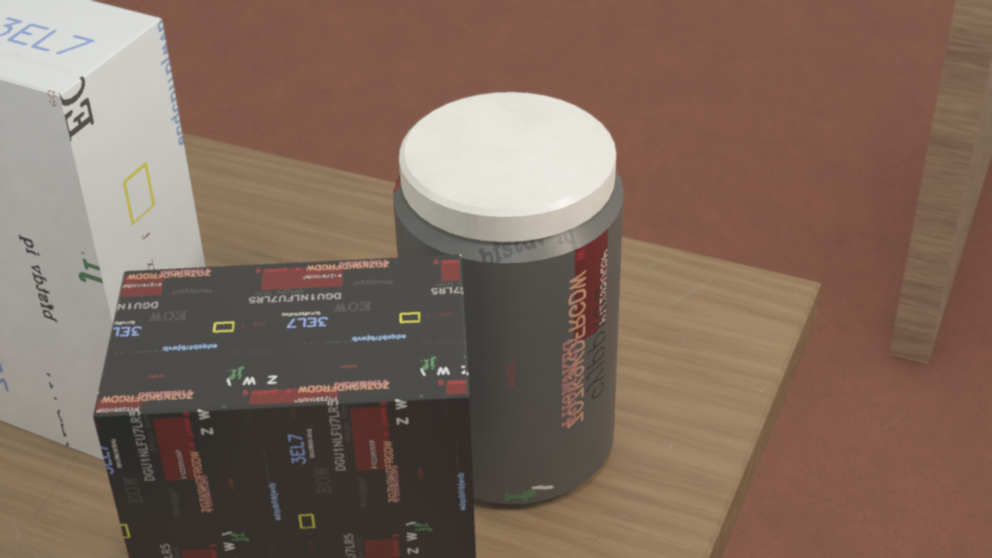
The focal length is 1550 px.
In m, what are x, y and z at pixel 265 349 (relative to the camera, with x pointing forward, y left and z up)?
(0.448, 0.067, -0.021)

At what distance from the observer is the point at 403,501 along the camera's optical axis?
457 mm

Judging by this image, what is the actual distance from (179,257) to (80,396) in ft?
0.238

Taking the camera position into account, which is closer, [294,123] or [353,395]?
[353,395]

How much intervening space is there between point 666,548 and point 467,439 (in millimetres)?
200

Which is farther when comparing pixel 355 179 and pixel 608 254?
pixel 355 179

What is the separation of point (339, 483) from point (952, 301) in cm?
136.5

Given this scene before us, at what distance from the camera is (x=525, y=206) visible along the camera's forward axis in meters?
0.544

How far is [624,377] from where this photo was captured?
2.285 ft

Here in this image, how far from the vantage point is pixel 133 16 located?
57.5 cm

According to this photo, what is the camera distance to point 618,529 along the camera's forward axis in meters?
0.626

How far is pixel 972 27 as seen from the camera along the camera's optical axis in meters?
1.375

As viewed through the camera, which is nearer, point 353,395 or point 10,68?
point 353,395

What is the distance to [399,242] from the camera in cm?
58.2

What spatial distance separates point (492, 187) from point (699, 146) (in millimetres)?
1424

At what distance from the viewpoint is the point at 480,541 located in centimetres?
62.2

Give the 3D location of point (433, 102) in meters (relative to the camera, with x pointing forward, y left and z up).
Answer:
(2.038, 0.082, 0.232)
